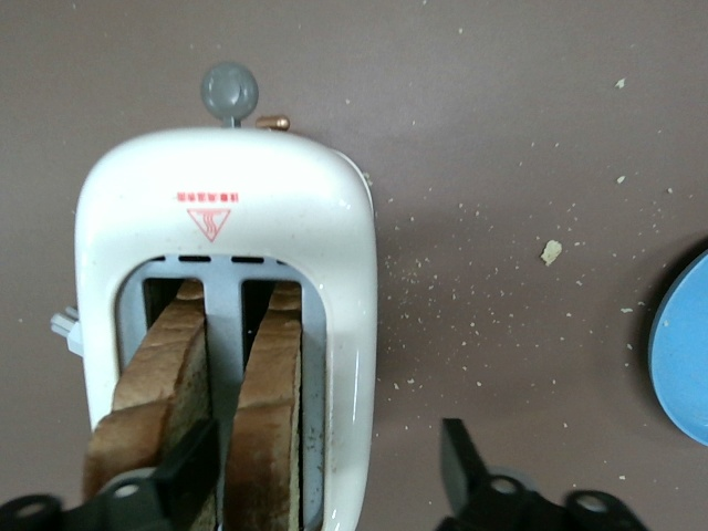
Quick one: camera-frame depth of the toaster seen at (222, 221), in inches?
6.6 inches.
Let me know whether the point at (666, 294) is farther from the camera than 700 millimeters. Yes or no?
no
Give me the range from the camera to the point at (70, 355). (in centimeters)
Maybe 35.0 centimeters.
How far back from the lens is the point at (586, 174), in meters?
0.324 meters.
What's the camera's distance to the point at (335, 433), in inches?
I'd say 7.3 inches.
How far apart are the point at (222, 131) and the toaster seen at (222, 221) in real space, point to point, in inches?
It comes to 1.4 inches.
